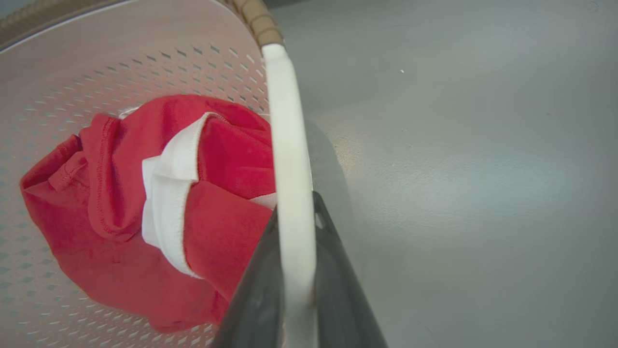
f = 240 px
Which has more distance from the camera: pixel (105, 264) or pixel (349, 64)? pixel (349, 64)
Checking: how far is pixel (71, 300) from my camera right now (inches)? about 8.2in
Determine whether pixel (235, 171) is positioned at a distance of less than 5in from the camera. no
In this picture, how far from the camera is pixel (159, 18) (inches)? about 5.5in
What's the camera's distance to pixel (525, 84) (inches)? about 8.3in
